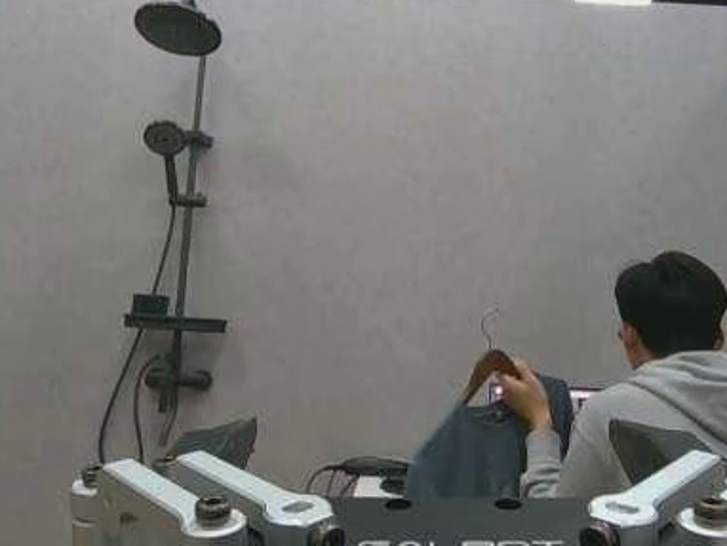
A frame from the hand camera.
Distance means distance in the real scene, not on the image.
Query: Could you work out the distance between the spot at pixel [716, 88] and the spot at pixel [54, 501]? Roughly is fine. Tell me briefly.
Result: Somewhere around 2.3 meters.
Query: How far away does the spot at pixel [309, 221] sit from the point where this was shot? Roughly is fine. Tell me briefly.
Result: That's 2.2 meters.
Query: How far into the scene is the spot at pixel [423, 307], counting from the camera? Roughly is fine. Tell me briefly.
Result: Maybe 2.2 meters.
Query: Tell me the distance from the viewpoint to the spot at pixel [366, 172]. Roughly is fine. Tell me briefly.
Result: That's 2.2 meters.
